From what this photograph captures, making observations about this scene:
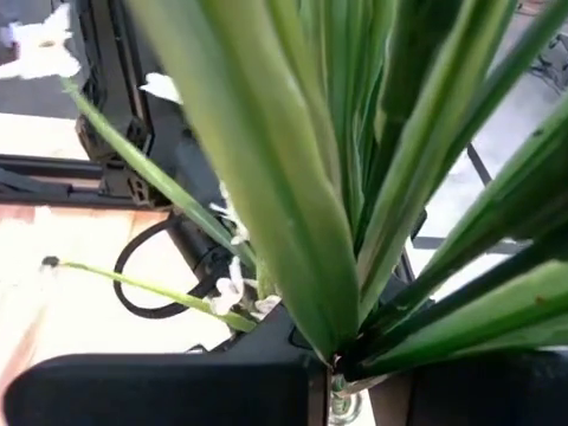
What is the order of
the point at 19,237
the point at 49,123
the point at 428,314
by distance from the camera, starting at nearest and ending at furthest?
the point at 428,314 → the point at 19,237 → the point at 49,123

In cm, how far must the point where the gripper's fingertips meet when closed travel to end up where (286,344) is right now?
5.2

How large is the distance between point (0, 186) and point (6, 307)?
163 mm

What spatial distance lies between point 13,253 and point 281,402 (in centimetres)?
53.5

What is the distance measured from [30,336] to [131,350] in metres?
0.101

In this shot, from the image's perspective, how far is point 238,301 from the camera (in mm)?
272

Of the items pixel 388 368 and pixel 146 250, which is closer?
pixel 388 368

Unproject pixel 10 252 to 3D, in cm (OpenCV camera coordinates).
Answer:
(-31.9, 4.6, 46.6)

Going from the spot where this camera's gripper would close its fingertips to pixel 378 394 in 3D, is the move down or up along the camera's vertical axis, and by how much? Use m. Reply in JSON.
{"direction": "down", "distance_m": 0.020}

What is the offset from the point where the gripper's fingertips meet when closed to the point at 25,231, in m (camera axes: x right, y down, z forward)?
(-0.334, 0.005, 0.379)

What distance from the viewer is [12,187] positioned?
0.500m

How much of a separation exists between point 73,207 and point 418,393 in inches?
21.73

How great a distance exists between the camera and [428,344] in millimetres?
58

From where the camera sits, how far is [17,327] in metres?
0.409

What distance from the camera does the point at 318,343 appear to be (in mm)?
64

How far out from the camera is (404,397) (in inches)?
2.47

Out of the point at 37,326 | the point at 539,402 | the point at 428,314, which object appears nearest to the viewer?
the point at 539,402

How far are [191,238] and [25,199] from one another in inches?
13.46

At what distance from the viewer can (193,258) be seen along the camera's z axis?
300mm

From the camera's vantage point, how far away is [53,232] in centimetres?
49.2

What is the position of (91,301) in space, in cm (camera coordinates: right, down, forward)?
(-21.2, 9.8, 43.7)

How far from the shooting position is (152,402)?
0.035 m

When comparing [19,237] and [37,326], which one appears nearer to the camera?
[37,326]

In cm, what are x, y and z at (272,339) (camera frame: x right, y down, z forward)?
(-0.2, 2.0, 6.1)

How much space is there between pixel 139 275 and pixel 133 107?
0.238m

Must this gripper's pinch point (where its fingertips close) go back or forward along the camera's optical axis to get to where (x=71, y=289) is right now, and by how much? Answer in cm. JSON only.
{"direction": "forward", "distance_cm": 33.5}

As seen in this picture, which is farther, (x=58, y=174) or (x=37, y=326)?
(x=58, y=174)
